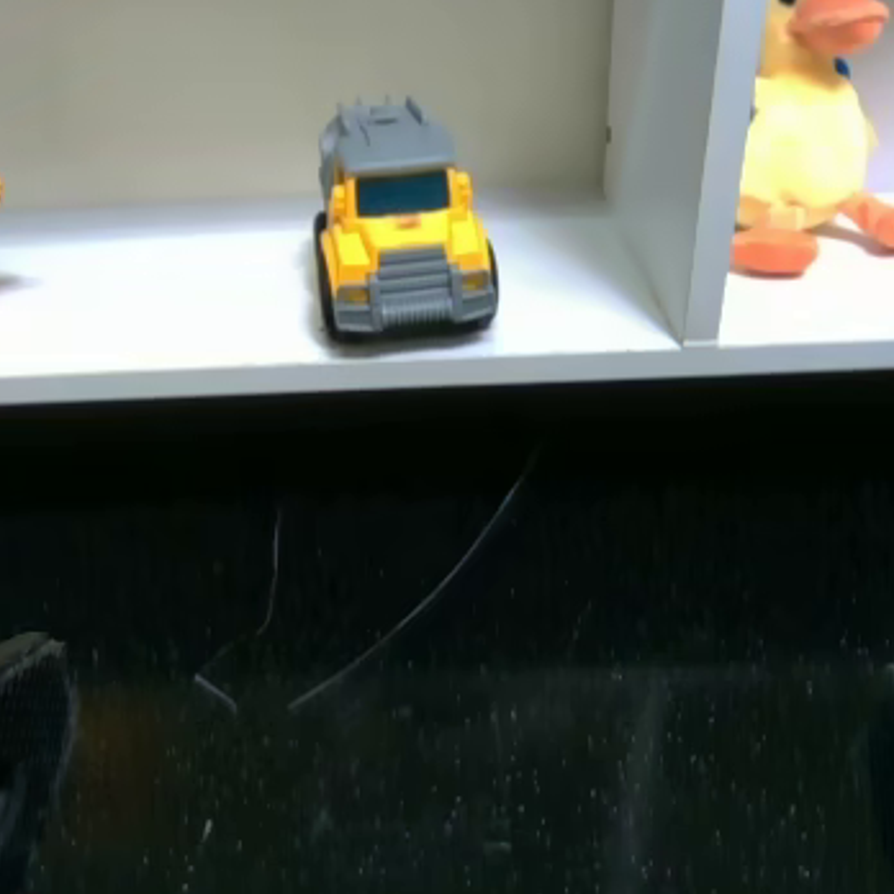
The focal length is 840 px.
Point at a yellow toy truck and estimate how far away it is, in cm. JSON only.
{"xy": [404, 250], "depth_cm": 28.1}
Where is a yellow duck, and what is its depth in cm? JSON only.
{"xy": [810, 145], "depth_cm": 33.6}
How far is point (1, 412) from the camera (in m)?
0.479
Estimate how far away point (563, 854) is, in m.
0.240
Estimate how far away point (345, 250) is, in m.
0.284
